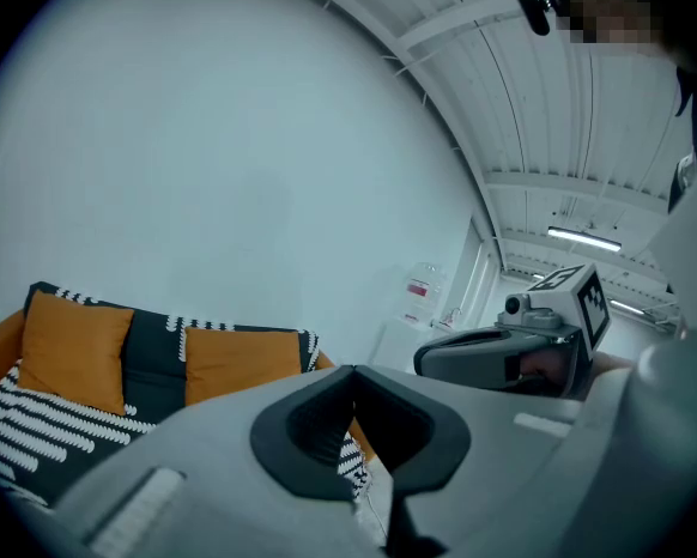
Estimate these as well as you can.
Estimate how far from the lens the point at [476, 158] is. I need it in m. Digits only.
1.591

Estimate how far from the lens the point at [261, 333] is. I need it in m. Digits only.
0.748

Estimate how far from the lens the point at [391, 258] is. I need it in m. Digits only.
1.340

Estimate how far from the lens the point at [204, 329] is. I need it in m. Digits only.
0.600

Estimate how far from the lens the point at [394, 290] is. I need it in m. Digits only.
1.463

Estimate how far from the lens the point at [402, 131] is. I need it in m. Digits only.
1.112

